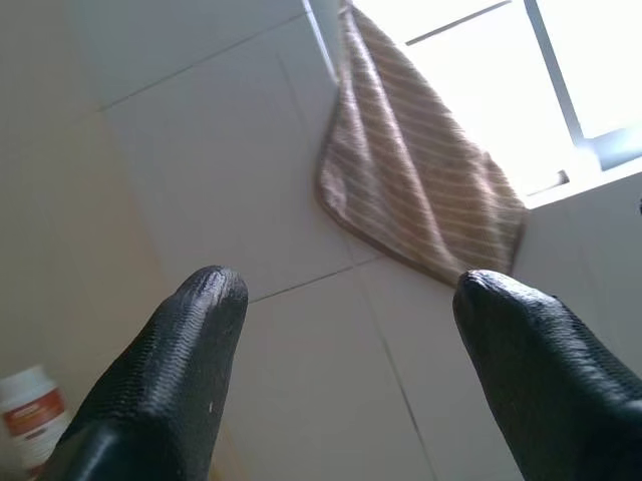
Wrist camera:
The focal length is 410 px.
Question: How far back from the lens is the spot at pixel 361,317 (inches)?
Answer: 16.2 inches

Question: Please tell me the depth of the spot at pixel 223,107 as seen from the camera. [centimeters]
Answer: 41.6 centimeters

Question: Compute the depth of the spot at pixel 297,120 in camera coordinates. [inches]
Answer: 15.9 inches

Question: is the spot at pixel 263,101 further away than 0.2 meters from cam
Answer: yes

